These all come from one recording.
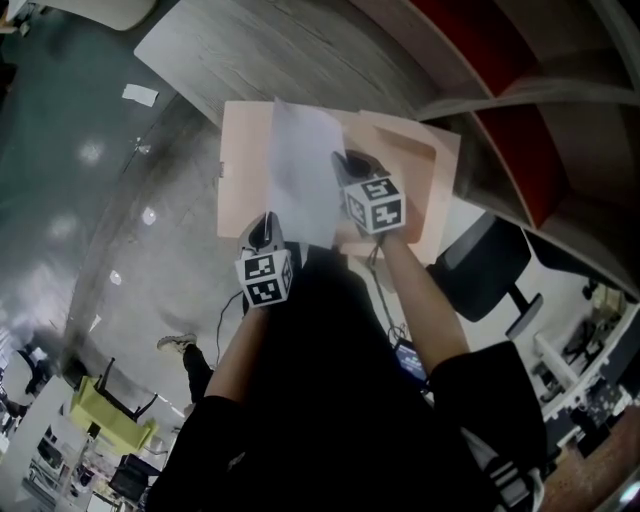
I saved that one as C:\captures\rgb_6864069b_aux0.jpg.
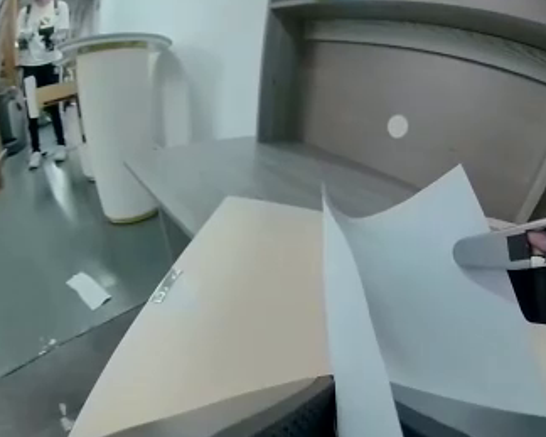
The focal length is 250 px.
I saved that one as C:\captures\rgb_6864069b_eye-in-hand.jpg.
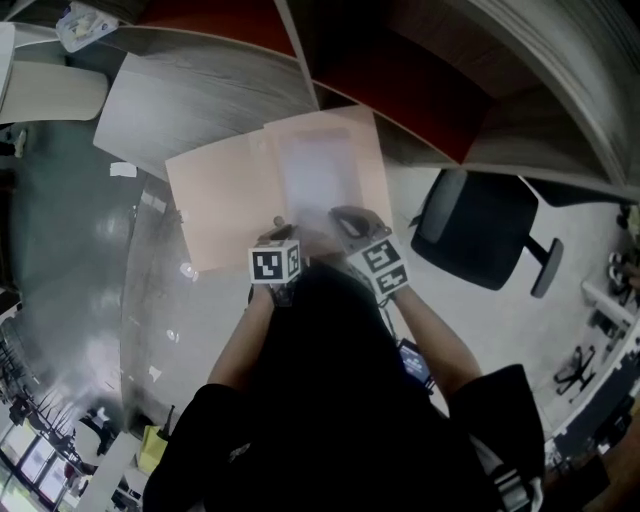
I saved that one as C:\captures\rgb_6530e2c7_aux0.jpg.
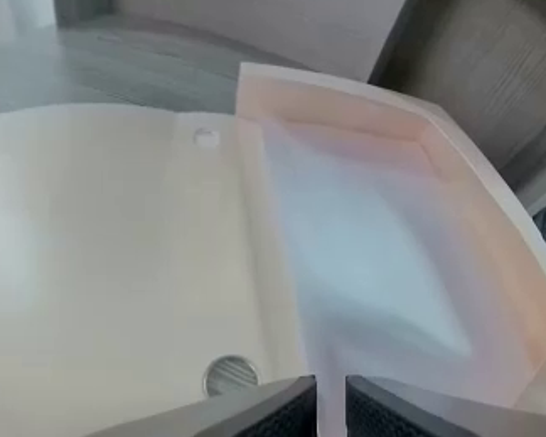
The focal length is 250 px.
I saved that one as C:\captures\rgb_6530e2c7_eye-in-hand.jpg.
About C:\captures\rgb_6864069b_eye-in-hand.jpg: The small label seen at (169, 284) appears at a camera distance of 203 millimeters.
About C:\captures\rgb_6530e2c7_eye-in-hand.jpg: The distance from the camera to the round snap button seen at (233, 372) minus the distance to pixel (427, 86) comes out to -190 millimeters.
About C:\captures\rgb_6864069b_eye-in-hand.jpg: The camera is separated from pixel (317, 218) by 313 millimeters.
